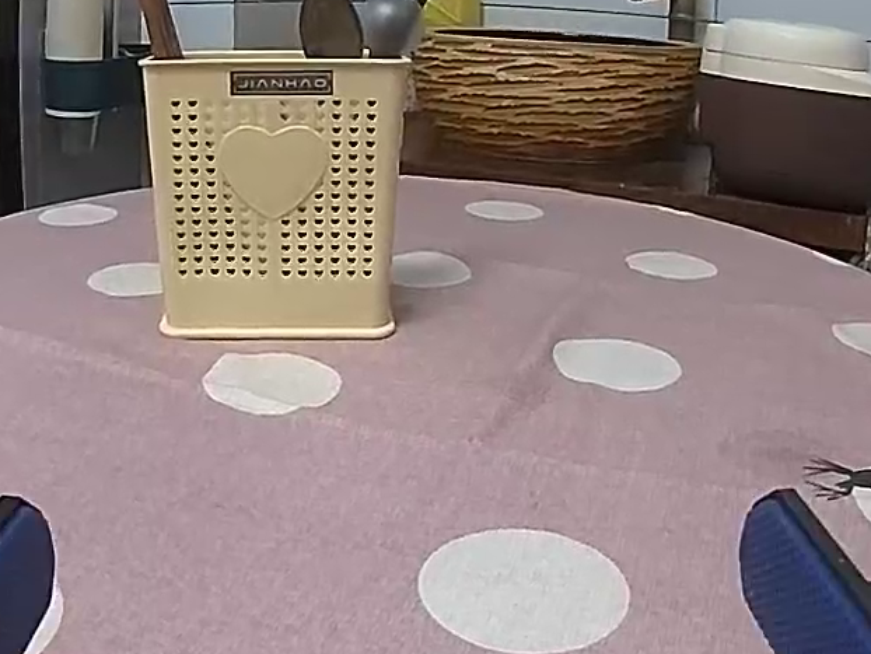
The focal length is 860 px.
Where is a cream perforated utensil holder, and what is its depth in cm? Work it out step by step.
Position in the image: (272, 151)
Endpoints: (276, 52), (276, 336)
Span in the image = 336 - 52 = 284 px
Physical span ≈ 15.7 cm
Depth = focal length × physical span / span in the image = 860 × 15.7 / 284 = 47.5 cm
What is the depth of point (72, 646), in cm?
23.5
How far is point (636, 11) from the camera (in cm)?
128.4
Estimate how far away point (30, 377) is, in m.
0.417
